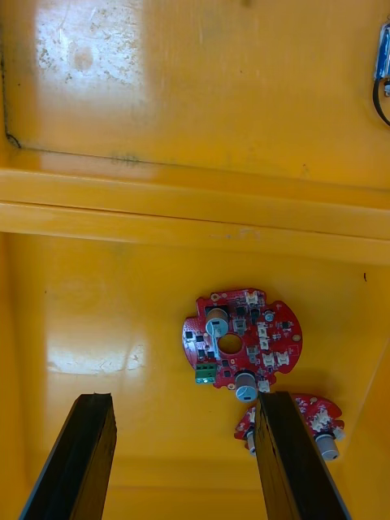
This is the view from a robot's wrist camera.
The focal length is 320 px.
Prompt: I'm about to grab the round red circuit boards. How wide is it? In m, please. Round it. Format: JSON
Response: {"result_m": 0.09}

